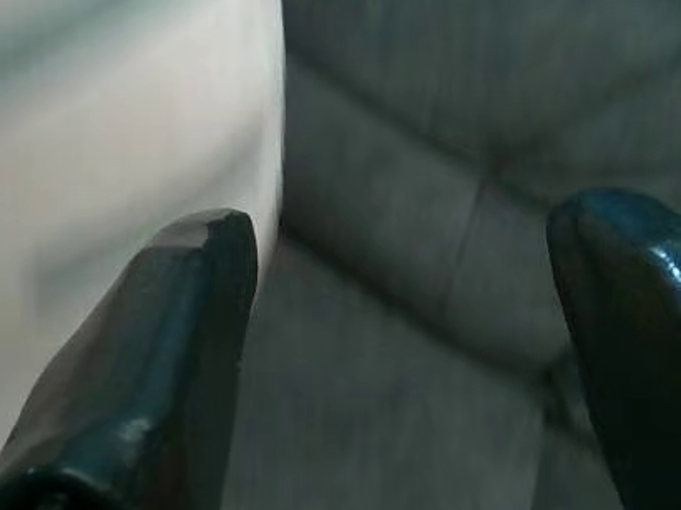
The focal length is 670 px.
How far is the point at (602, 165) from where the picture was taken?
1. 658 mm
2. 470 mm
2

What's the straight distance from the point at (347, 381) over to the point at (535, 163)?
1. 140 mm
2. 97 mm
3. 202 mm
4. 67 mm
3

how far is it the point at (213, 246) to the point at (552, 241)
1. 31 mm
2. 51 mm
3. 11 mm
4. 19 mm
2

